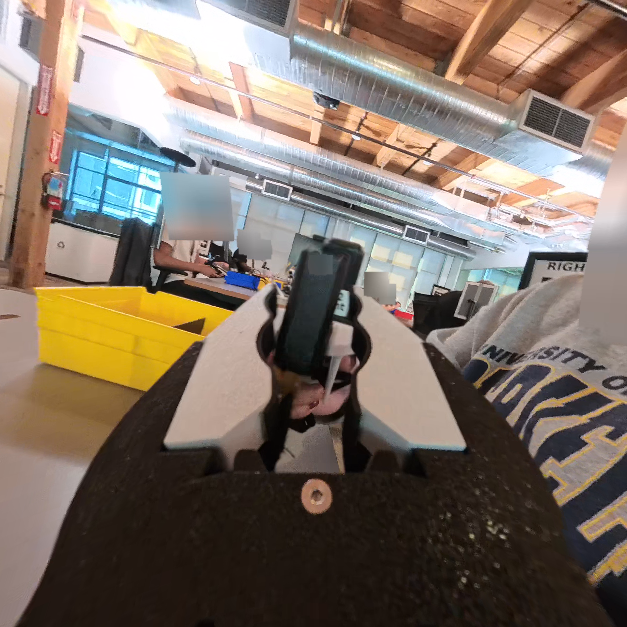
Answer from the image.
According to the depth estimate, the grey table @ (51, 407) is 0.28m from the camera.
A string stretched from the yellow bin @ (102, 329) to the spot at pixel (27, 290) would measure 3.61m.
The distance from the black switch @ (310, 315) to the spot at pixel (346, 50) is 2.96m.
